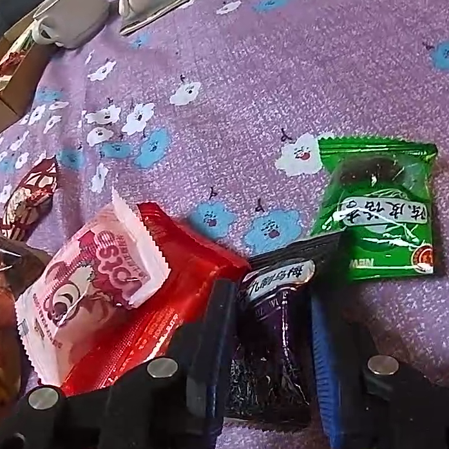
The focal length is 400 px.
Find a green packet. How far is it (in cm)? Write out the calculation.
Location: (377, 196)
Edges: (320, 207), (431, 210)
Apparent size = √((431 − 320)² + (210 − 207)²) = 111 px
Actual size ≈ 3.7 cm
Depth = focal length × actual size ÷ apparent size = 400 × 3.7 ÷ 111 = 13.3 cm
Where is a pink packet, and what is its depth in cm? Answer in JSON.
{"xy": [113, 265], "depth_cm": 13.1}
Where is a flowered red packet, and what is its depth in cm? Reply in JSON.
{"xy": [30, 198], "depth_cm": 21.6}
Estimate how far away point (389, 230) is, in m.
0.118
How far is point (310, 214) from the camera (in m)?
0.149
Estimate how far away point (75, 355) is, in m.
0.121
